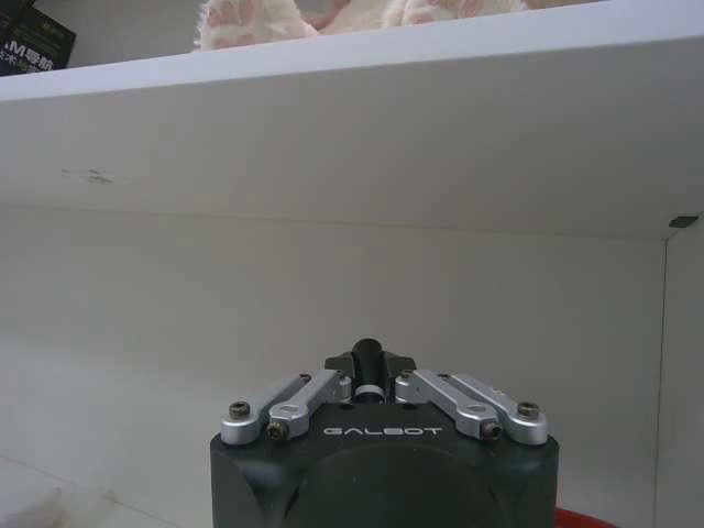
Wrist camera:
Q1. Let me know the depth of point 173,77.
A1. 216 mm.

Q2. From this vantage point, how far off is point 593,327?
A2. 336 mm.

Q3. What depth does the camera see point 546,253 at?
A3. 359 mm.

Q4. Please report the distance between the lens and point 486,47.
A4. 159 mm.

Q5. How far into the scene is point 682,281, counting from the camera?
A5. 292 mm.

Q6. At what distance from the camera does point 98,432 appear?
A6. 490 mm.

